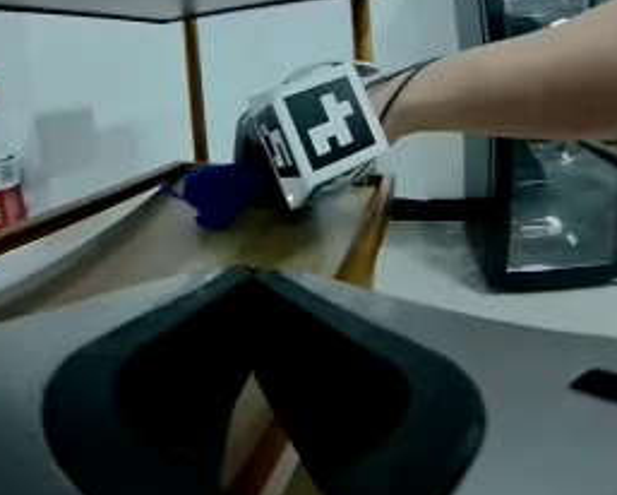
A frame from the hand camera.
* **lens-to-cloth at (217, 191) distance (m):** 0.334
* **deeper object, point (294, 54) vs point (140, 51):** point (294, 54)
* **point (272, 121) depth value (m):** 0.221
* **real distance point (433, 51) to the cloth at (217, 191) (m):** 1.076
